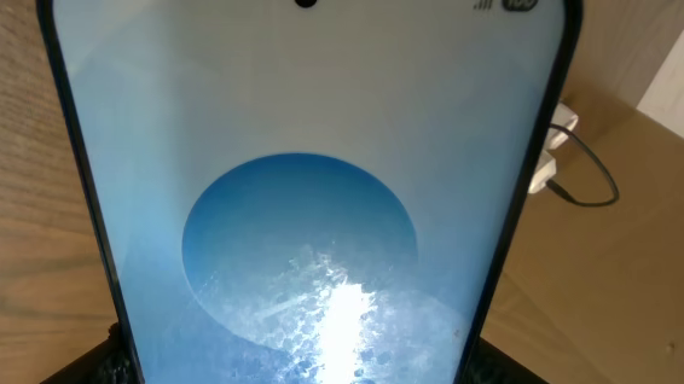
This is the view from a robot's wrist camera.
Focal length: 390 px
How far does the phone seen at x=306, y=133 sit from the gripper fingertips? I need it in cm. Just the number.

5.6

